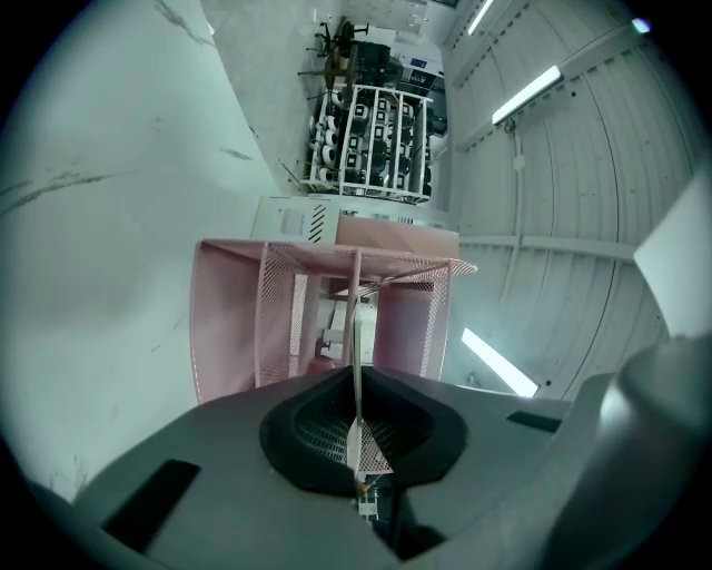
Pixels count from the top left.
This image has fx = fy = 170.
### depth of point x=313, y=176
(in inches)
86.1 inches

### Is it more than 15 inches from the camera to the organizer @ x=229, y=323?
no

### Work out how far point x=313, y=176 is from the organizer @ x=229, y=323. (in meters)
2.625 meters

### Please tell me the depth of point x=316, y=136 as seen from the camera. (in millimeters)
2011 millimeters

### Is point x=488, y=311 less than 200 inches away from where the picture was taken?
yes

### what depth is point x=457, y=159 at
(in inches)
97.8 inches

